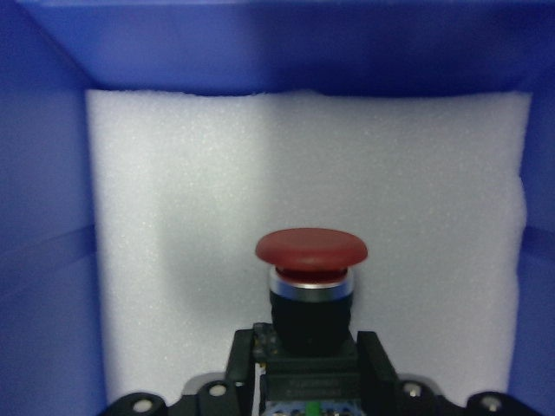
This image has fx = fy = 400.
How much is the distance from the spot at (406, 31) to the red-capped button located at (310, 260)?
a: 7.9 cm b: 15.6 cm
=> a
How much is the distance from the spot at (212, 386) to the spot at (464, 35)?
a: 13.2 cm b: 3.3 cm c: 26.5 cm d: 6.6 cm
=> a
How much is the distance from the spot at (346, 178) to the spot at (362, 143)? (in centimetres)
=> 1.5 cm
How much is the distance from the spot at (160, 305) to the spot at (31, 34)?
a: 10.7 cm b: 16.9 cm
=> a
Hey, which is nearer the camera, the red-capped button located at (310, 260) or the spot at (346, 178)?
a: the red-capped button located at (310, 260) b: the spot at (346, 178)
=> a
